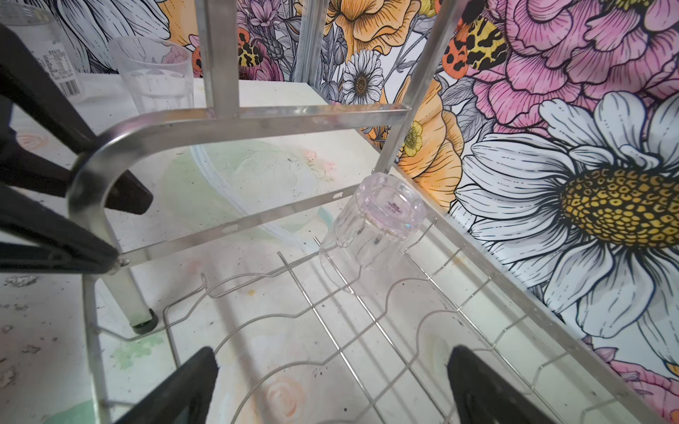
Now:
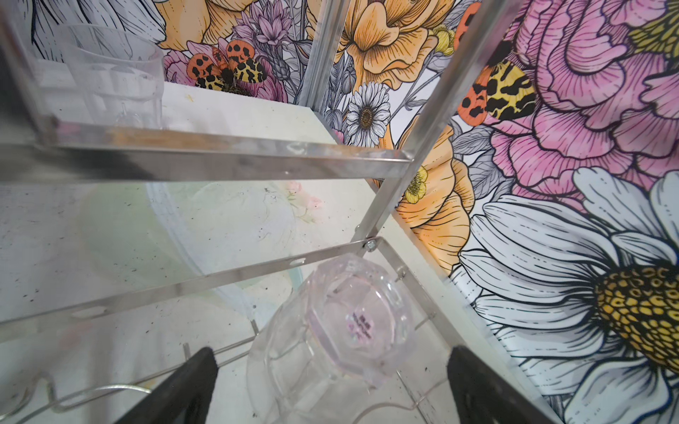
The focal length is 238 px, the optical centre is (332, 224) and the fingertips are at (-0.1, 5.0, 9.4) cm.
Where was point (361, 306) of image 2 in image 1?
[392, 199]
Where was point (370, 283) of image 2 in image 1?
[394, 190]
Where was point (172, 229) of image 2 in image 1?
[230, 197]
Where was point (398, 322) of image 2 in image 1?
[418, 206]
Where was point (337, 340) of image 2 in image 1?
[384, 212]
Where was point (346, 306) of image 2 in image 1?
[383, 199]
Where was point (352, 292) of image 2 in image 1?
[388, 194]
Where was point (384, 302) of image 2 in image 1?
[404, 199]
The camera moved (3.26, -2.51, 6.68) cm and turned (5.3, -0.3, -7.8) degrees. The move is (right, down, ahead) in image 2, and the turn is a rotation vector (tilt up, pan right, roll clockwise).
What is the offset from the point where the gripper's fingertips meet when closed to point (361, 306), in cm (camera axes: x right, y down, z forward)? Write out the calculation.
Match in image 1: (392, 199)
Lens distortion: small, but non-square pixels can throw off triangulation
Depth by eye ≈ 9.7 cm
Right of the camera ≈ 1.1 cm
Down from the camera ≈ 3.1 cm
Offset = (right, down, depth) - fingertips = (1.1, 3.1, 9.7) - (-0.1, 5.0, 9.4) = (1.2, -1.9, 0.3) cm
Between the fingers? maybe
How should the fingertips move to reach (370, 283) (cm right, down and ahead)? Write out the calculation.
Match in image 1: (394, 190)
Lens distortion: small, but non-square pixels can throw off triangulation
Depth by eye ≈ 10.3 cm
Right of the camera ≈ 1.6 cm
Down from the camera ≈ 2.4 cm
Offset = (right, down, depth) - fingertips = (1.6, 2.4, 10.3) - (-0.1, 5.0, 9.4) = (1.7, -2.6, 0.9) cm
Between the fingers? no
